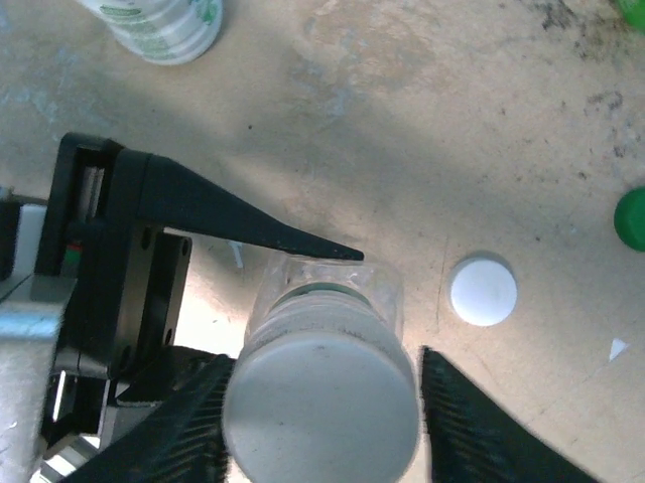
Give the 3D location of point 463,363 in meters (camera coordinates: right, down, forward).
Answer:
(0.086, 0.076, 0.241)

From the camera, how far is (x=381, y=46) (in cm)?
24.2

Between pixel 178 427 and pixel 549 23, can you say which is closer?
pixel 178 427

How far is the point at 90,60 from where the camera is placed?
0.816ft

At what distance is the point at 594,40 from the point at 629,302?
161 mm

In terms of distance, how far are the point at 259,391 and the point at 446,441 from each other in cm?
3.7

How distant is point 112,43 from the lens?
248mm

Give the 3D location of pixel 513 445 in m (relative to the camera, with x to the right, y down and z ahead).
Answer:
(0.027, 0.029, 0.055)

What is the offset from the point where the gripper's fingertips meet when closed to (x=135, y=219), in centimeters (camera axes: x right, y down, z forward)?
(-5.8, -3.8, 2.4)

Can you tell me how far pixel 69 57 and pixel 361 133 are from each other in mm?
192

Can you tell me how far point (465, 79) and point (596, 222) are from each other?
0.118 metres

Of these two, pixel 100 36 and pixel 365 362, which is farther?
pixel 100 36

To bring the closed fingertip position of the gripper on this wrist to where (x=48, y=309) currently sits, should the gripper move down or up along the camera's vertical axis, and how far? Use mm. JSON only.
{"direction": "up", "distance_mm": 21}

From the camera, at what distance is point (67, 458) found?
253 mm

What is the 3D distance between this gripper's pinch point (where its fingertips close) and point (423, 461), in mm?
190

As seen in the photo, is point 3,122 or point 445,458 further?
point 3,122

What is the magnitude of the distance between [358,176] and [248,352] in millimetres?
178

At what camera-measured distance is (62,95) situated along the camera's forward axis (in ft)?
0.818

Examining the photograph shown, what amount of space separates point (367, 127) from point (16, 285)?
205 mm

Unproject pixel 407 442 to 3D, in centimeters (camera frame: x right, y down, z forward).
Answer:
(1.6, 3.9, 7.5)

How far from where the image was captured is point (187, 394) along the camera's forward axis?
0.071 m

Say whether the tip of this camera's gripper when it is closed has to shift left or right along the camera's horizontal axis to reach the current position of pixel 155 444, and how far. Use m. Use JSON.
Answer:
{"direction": "left", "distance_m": 0.026}

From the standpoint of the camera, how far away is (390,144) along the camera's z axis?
24.2cm

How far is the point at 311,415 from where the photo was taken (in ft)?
0.248

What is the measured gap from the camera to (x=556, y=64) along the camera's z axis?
23.8 centimetres
